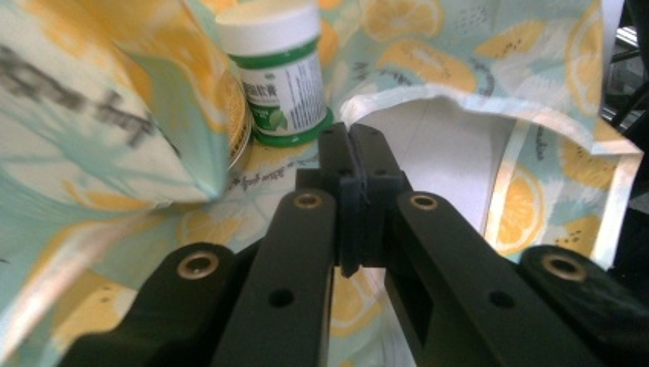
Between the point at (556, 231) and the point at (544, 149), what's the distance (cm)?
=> 4.9 centimeters
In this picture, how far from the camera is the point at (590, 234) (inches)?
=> 7.1 inches
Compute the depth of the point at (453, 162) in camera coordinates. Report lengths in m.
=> 0.192 meters
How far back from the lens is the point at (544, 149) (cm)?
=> 19.7 centimeters
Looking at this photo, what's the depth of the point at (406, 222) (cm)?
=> 7.5 centimeters
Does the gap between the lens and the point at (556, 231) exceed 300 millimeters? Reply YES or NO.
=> NO
